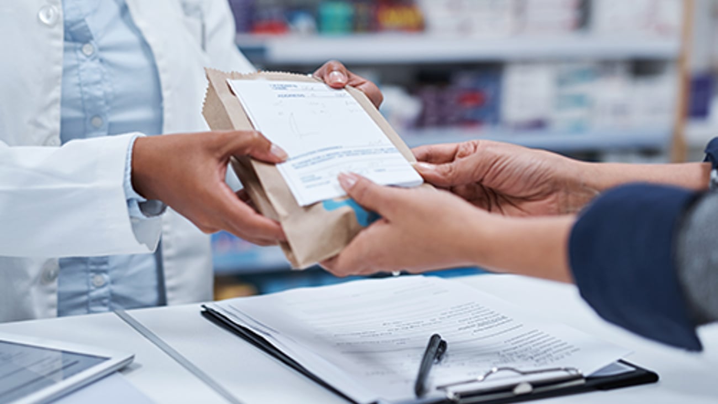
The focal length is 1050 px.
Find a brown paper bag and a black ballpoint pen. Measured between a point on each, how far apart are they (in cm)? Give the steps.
Brown paper bag: pixel (272, 188), depth ≈ 100.5 cm
Black ballpoint pen: pixel (428, 361), depth ≈ 94.2 cm
Offset across the image ≈ 21.4 cm
Depth offset = 100.5 − 94.2 = 6.3 cm
Total distance = √(offset across the image² + depth offset²) = √(21.4² + 6.3²) = 22.3 cm
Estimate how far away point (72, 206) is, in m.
1.082
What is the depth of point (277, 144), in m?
1.040
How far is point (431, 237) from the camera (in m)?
0.944
